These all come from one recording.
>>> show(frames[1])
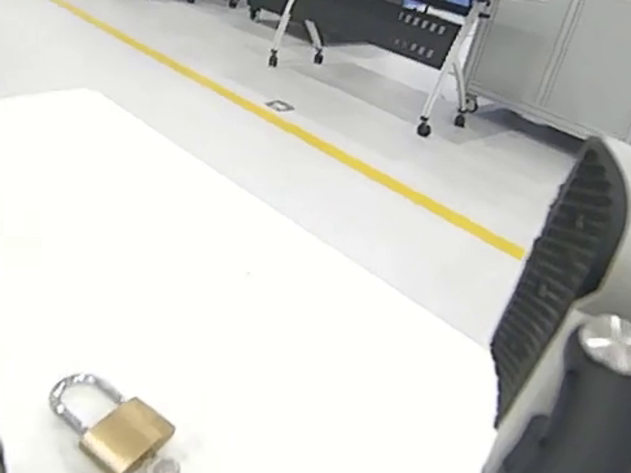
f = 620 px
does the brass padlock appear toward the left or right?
Left.
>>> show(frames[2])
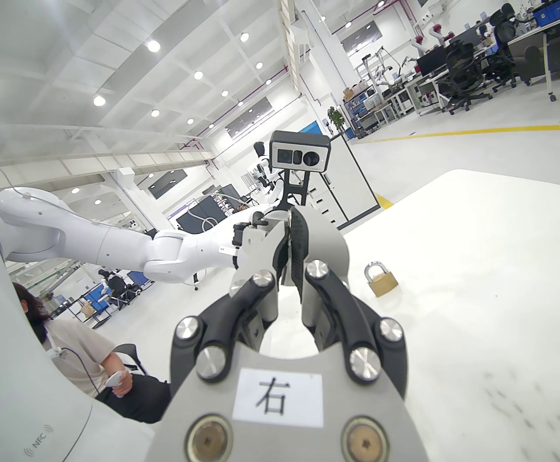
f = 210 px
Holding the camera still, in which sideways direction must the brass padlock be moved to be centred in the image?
Left.
